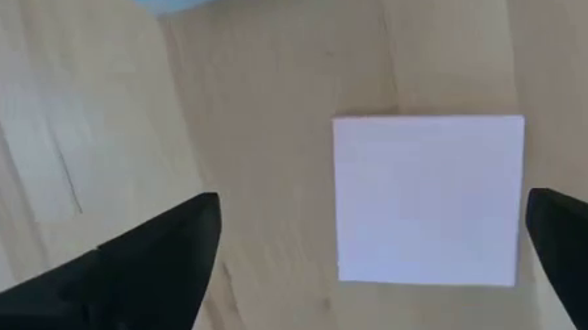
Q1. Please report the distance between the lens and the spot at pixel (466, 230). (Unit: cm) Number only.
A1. 17.3

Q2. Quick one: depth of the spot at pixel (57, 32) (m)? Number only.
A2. 0.194

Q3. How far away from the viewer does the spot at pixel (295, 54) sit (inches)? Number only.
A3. 6.8

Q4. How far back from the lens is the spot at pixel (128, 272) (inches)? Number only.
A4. 2.8

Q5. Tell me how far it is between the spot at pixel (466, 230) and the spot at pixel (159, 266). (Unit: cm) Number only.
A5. 13.4

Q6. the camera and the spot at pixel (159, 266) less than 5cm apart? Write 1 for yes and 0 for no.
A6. 0

